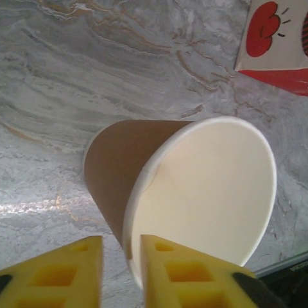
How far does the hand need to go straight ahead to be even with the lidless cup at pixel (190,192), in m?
The lidless cup at pixel (190,192) is 0.068 m ahead.
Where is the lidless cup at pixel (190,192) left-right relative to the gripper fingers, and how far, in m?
0.046 m right, more or less.
